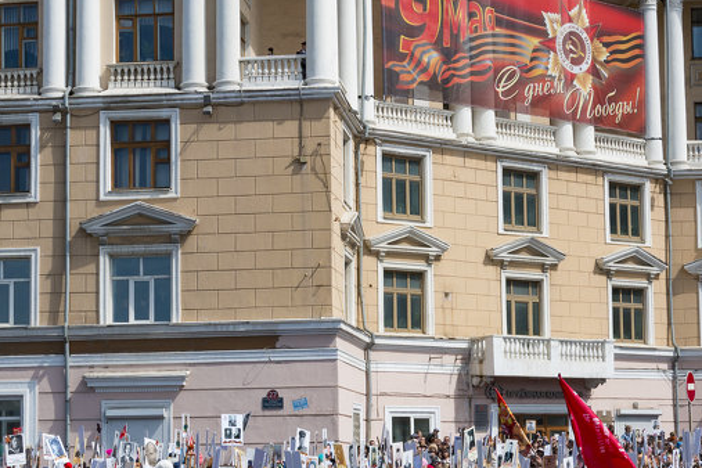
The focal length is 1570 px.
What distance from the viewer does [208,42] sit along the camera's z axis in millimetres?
41887

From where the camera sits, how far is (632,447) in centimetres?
3426

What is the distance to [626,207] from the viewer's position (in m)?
52.4

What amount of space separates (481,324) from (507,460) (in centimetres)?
1842

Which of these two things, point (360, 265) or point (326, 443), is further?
point (360, 265)

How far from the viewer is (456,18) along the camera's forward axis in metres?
46.5

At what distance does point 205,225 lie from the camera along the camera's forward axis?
135 feet

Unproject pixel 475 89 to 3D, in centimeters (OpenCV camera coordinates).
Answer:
(373, -432, 4704)

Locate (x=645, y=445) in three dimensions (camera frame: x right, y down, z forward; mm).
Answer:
(6760, 4839, 35776)

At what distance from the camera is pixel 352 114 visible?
44.2m

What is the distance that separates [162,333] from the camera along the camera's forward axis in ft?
134

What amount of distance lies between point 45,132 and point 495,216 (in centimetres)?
1474

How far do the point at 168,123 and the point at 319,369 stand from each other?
763 cm

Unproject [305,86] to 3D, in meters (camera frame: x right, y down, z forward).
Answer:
(-1.19, -3.86, 41.28)

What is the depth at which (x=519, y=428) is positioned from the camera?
33932 millimetres

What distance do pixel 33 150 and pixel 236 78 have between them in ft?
18.7

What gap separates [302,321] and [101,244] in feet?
18.9

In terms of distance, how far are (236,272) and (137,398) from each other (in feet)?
13.6

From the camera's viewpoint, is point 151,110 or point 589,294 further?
point 589,294

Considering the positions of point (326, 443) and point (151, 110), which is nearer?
point (326, 443)

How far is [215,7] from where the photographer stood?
41.8m

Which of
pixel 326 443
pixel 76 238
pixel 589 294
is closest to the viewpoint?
pixel 326 443

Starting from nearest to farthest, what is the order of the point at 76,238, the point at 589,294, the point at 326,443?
the point at 326,443
the point at 76,238
the point at 589,294
